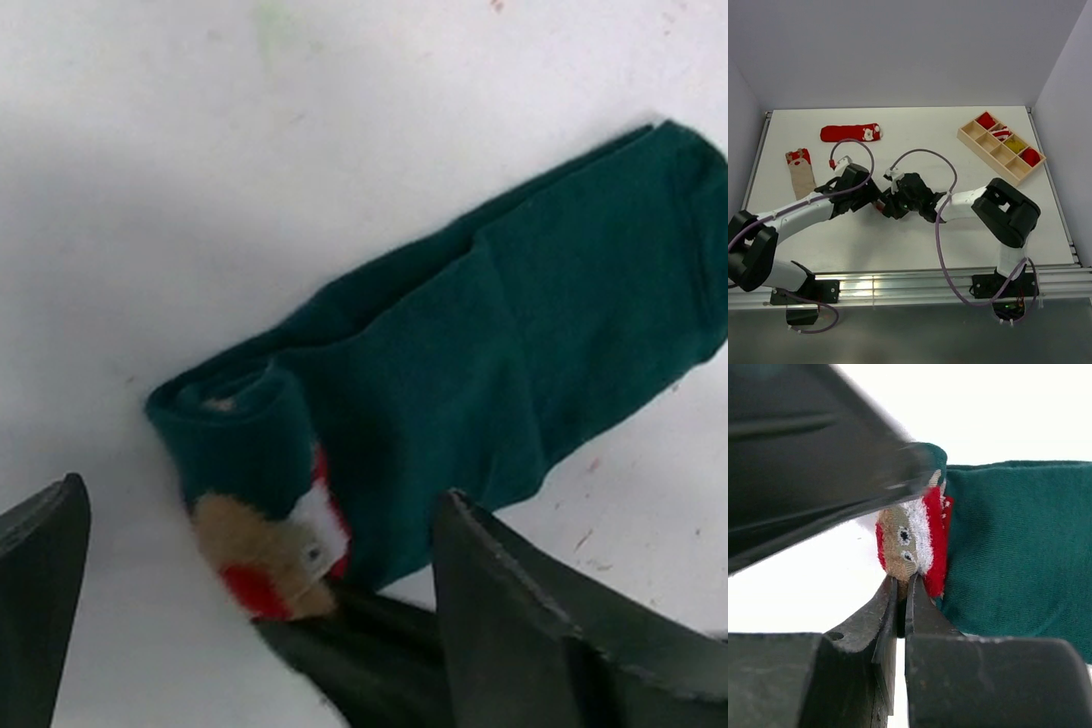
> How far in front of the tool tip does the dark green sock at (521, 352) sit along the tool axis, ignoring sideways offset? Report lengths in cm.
7.8 cm from the fingertips.
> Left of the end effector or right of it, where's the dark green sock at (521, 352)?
Right.
